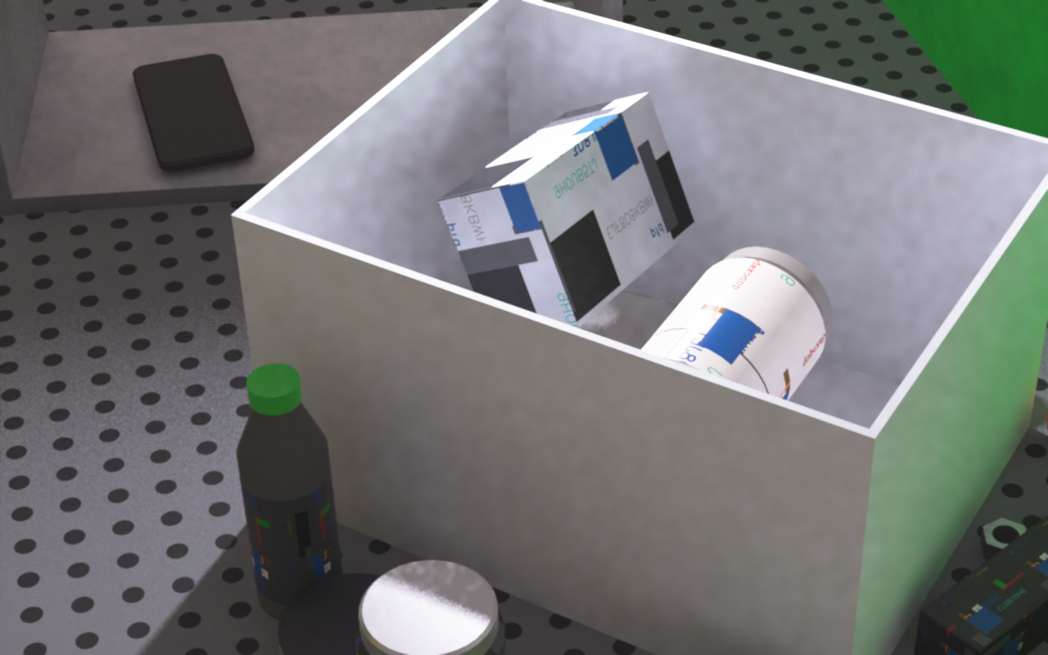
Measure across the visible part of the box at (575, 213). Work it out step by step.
Real span ≈ 11.4 cm
Edges: (525, 140), (625, 286)
Span in the image = √((625 - 525)² + (286 - 140)²) = 177 px
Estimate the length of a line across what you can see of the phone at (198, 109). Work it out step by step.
Real span ≈ 7.6 cm
Edges: (146, 125), (237, 99)
Span in the image = √((237 - 146)² + (125 - 99)²) = 95 px
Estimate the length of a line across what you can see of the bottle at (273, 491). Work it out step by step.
Real span ≈ 5.2 cm
Edges: (242, 496), (332, 483)
Span in the image = √((332 - 242)² + (496 - 483)²) = 91 px
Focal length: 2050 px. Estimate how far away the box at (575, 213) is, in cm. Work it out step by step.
Distance from the camera = focal length · real span / span in the image = 2050 · 11.4 / 177 = 132.0 cm
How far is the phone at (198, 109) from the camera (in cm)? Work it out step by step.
Distance from the camera = focal length · real span / span in the image = 2050 · 7.6 / 95 = 164.0 cm
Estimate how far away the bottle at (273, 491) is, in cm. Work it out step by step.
Distance from the camera = focal length · real span / span in the image = 2050 · 5.2 / 91 = 117.1 cm
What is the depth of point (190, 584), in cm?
125.9
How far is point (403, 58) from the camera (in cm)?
171.7
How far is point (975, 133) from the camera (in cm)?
124.4
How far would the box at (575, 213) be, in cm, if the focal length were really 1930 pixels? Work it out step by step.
Distance from the camera = focal length · real span / span in the image = 1930 · 11.4 / 177 = 124.3 cm
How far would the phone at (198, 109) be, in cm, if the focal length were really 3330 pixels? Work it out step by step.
Distance from the camera = focal length · real span / span in the image = 3330 · 7.6 / 95 = 266.4 cm
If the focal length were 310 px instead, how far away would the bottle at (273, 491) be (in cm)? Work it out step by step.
Distance from the camera = focal length · real span / span in the image = 310 · 5.2 / 91 = 17.7 cm
